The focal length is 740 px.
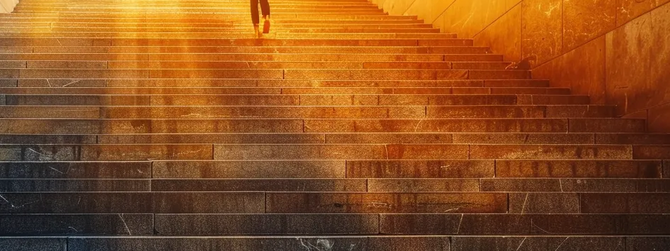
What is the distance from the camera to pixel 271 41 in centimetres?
1036

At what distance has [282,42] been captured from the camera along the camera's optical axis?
10312 mm

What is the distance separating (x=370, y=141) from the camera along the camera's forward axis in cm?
696

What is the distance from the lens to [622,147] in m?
6.89

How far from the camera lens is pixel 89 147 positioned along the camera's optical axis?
6343 mm

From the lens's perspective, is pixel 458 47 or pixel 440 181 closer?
pixel 440 181

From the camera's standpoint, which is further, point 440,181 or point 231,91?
point 231,91

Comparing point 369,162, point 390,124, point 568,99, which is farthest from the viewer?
point 568,99

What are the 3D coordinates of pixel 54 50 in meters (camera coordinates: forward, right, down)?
(9.49, -3.71, -1.00)

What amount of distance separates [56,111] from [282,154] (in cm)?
251

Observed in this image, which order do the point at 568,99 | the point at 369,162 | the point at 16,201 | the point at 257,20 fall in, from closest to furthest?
the point at 16,201 < the point at 369,162 < the point at 568,99 < the point at 257,20

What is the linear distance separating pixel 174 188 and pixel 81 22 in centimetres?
662

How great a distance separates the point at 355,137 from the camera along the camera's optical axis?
700cm

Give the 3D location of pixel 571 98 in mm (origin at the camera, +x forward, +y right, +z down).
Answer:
(8912, 2659, -296)

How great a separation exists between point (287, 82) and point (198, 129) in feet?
6.01

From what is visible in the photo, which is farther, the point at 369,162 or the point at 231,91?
the point at 231,91

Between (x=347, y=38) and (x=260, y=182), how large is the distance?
5191mm

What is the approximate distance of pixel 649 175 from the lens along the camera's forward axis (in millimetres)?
6508

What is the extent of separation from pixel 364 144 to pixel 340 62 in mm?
2955

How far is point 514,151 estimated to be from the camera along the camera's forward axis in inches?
266

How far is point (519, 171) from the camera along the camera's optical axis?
6.39 meters

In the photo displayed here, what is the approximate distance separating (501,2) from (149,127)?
19.8 ft

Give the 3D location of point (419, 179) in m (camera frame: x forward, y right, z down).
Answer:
(6.02, 0.65, 0.43)
